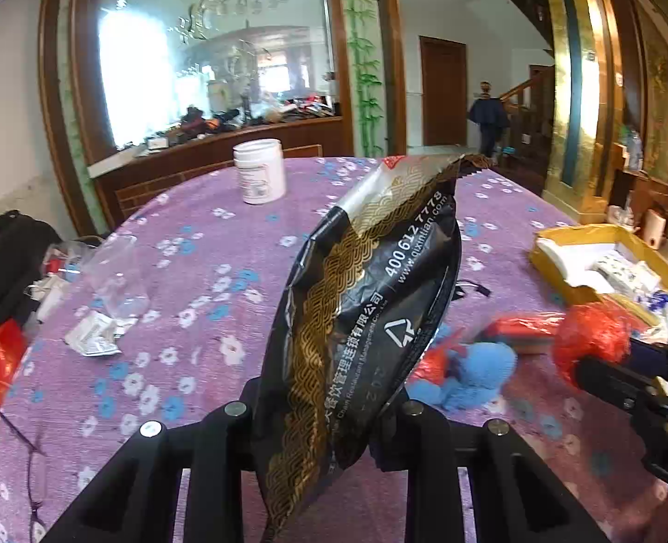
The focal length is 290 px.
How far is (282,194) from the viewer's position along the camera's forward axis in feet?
1.68

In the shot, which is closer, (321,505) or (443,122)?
(321,505)

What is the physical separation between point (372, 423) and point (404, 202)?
0.216 ft

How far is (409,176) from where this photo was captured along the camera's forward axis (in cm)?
7.9

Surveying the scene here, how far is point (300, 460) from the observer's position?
61 mm

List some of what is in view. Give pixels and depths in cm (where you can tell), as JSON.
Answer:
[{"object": "purple flowered tablecloth", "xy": [195, 263], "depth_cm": 34.3}, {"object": "clear cup", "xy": [116, 272]}]

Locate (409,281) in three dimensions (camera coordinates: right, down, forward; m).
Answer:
(0.023, 0.003, 0.085)

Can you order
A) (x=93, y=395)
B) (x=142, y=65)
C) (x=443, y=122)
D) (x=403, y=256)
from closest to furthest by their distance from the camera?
1. (x=403, y=256)
2. (x=93, y=395)
3. (x=142, y=65)
4. (x=443, y=122)

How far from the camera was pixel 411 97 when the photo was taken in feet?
13.19

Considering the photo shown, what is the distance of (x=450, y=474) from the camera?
0.05 meters

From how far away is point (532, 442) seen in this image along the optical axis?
131 millimetres

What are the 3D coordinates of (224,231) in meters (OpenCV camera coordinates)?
(-0.169, -0.062, 0.416)

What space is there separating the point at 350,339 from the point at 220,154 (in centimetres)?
119.1

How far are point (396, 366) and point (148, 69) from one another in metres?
1.65

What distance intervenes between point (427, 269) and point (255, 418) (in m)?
0.07

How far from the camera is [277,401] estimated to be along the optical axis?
65mm

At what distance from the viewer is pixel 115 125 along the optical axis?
103.9 cm
